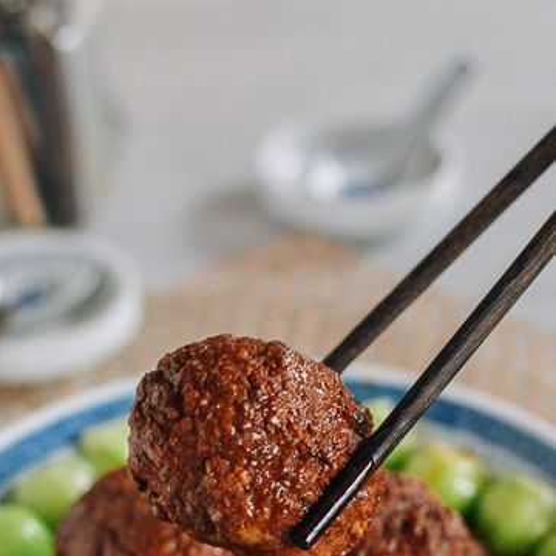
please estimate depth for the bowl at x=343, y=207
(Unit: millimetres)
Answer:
708 mm
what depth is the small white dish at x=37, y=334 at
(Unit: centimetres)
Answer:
66.2 cm
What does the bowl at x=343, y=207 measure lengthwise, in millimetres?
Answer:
85 mm
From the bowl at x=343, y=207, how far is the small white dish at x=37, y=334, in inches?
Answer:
5.7 in
